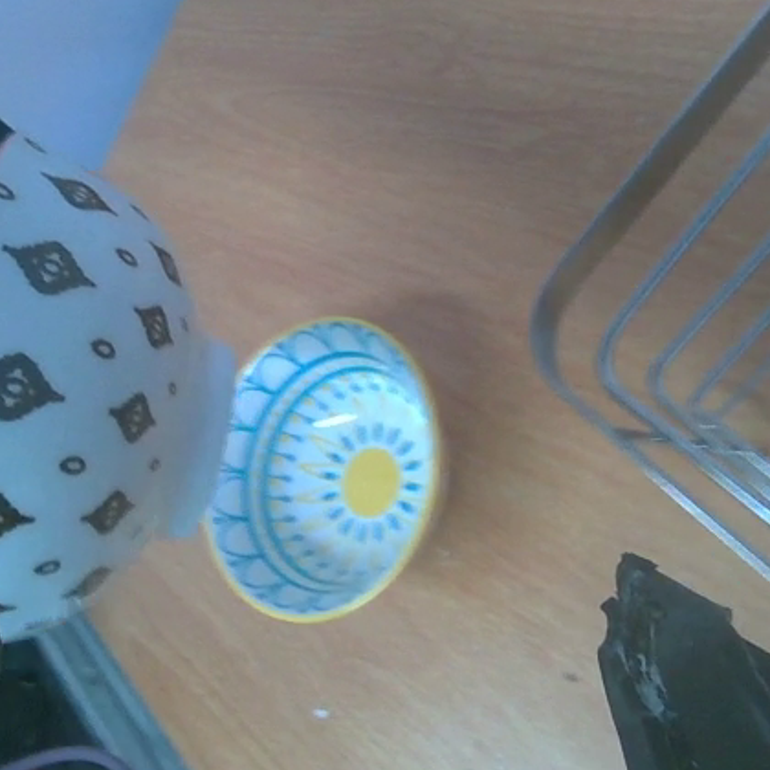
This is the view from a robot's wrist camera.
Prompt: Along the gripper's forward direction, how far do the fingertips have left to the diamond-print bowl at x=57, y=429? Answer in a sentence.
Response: The approach depth from the fingertips to the diamond-print bowl at x=57, y=429 is about 32mm.

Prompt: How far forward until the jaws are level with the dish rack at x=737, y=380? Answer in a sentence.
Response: Only counting the approach direction, the dish rack at x=737, y=380 is forward of the fingertip plane by 148mm.

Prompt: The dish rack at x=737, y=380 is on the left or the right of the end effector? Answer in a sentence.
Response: Relative to the end effector, the dish rack at x=737, y=380 falls on the right.

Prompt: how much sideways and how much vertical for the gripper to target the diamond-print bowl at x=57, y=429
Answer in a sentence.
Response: Aligning the claw with the diamond-print bowl at x=57, y=429 in the gripper's own frame takes 40mm left and 11mm up.

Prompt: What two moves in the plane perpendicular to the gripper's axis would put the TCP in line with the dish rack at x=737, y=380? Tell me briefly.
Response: Go 149mm right and 37mm down.

